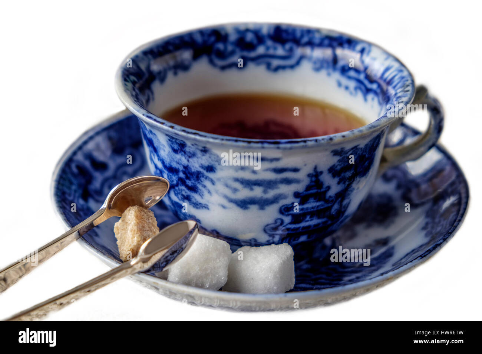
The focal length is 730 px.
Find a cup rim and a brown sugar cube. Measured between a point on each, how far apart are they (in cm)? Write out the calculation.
Cup rim: at (254, 142), depth ≈ 19.3 cm
Brown sugar cube: at (134, 230), depth ≈ 20.8 cm
Offset in the image plane ≈ 4.2 cm
Depth offset = 20.8 - 19.3 = 1.5 cm
Distance = √(offset in the image plane² + depth offset²) = √(4.2² + 1.5²) = 4.5 cm
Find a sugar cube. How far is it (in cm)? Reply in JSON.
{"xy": [261, 270], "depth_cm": 20.7}
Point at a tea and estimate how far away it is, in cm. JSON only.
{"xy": [263, 116], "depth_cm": 27.4}
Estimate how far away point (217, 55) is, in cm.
25.9
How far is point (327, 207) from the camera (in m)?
0.214
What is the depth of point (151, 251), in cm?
19.7
